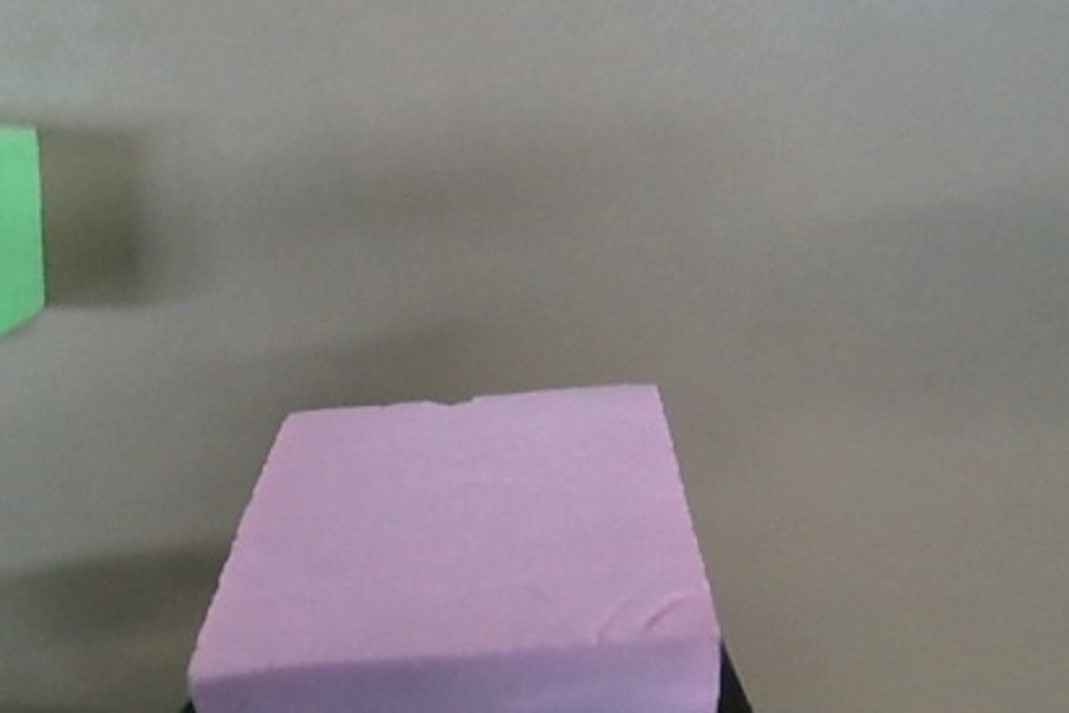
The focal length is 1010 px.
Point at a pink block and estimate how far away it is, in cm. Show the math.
Position in the image: (456, 670)
Edges: (198, 646), (719, 646)
Span in pixels = 719 - 198 = 521 px
Actual span ≈ 5.9 cm
Distance from the camera = focal length * actual span / span in pixels = 1010 * 5.9 / 521 = 11.4 cm
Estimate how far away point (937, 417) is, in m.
0.323
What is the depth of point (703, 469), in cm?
33.4
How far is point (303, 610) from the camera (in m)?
0.118
